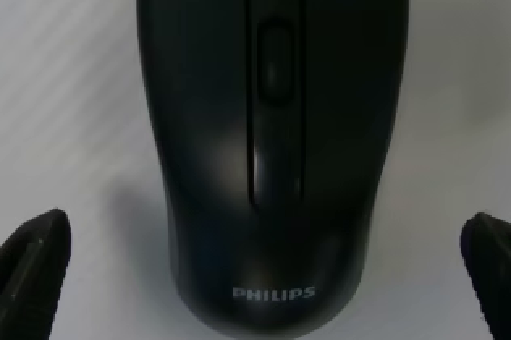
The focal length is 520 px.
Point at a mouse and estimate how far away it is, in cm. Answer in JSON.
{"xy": [274, 33], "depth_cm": 10.9}
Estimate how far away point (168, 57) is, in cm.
11.5
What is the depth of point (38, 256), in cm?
10.1
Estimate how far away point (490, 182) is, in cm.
15.3
